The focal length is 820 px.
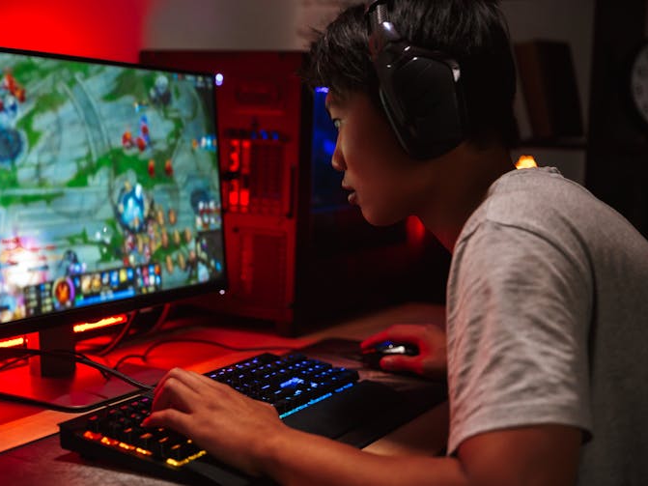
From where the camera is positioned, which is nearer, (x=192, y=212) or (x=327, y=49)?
(x=327, y=49)

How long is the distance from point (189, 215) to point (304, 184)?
0.23 m

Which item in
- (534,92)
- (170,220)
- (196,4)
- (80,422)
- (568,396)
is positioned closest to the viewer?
(568,396)

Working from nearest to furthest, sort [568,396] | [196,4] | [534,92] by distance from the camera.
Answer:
[568,396] < [196,4] < [534,92]

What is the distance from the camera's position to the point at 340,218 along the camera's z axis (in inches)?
62.0

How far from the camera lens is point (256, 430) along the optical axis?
0.81 meters

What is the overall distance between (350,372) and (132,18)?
866 millimetres

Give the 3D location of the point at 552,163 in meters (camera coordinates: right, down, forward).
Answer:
(0.72, -0.25, 2.60)

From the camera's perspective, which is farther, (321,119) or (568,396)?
(321,119)

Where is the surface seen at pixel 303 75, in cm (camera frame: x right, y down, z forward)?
(-3, -21, 103)

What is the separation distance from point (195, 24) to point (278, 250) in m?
0.58

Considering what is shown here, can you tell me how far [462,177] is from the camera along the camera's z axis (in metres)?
0.91

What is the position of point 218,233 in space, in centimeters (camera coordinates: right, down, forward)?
(-18, -2, 136)

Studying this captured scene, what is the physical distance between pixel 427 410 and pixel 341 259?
56 cm

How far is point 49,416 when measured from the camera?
1015mm

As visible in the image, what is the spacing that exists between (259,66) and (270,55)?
3 cm

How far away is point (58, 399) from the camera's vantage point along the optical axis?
41.6 inches

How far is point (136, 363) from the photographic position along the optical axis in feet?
4.16

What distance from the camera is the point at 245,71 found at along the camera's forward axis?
4.83ft

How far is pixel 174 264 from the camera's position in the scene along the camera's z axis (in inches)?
50.1

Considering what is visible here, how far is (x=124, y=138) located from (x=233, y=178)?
329 mm

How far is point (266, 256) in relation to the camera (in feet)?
4.85
